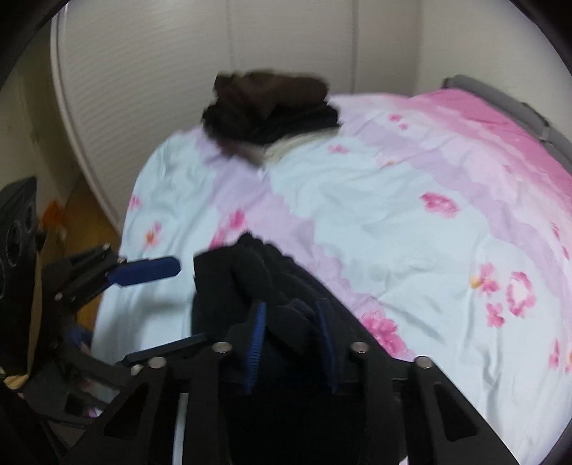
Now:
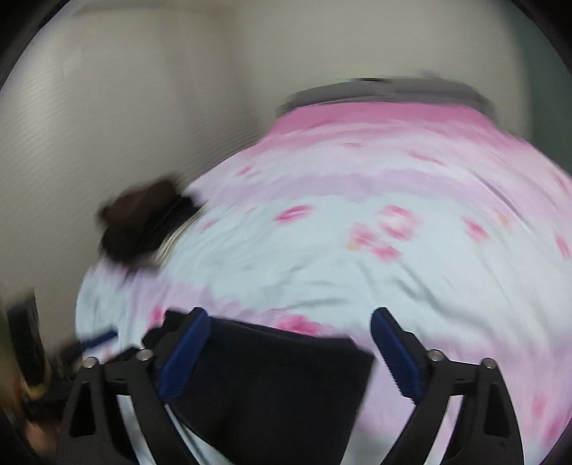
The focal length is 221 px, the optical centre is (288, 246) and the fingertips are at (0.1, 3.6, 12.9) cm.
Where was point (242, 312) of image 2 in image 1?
[340, 279]
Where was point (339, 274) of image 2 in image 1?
[450, 306]
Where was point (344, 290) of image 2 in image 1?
[445, 327]
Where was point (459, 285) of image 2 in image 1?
[516, 392]
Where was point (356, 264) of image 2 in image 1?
[469, 306]
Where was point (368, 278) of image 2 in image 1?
[469, 328]
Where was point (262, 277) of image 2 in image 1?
[380, 253]
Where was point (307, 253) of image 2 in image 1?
[436, 260]
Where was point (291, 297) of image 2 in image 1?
[397, 297]
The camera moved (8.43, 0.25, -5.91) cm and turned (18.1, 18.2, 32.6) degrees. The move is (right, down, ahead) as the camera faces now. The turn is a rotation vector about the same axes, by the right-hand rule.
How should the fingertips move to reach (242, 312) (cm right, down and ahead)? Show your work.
In image 1: (340, 279)
Lens distortion: small
Corrected for the turn = (340, 279) rotated by (-18.1, -18.2, -32.6) degrees = (304, 334)
Shift in x = 304 − 242 = 62 px
Pixels from centre = 304 − 288 = 16 px
Depth = (focal length × move right − pixels from centre × move ahead) / shift = (221 × 8.43 − 16 × (-5.91)) / 62 = (1863.03 − (-94.56)) / 62 = 1957.59 / 62 = 31.6 cm
Right of the camera ≈ -6.9 cm
Down from the camera ≈ 9.8 cm
Offset = (right, down, depth) − fingertips = (-6.9, 9.8, 31.6) − (0.1, 3.6, 12.9) = (-7.0, 6.2, 18.7) cm
If I closed now, would that point be between the fingertips? no
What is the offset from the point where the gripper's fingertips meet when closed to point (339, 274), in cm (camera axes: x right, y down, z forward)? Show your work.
In image 1: (450, 306)
Lens distortion: too large to triangulate
Depth by eye ≈ 31.0 cm
Right of the camera = (x − centre x) × depth / focal length = (339 − 288) × 31.0 / 221 = 7.2 cm
Down from the camera = (y − centre y) × depth / focal length = (274 − 246) × 31.0 / 221 = 3.9 cm
Offset = (right, down, depth) − fingertips = (7.2, 3.9, 31.0) − (0.1, 3.6, 12.9) = (7.1, 0.3, 18.1) cm
If I closed now, would that point be between the fingertips? no
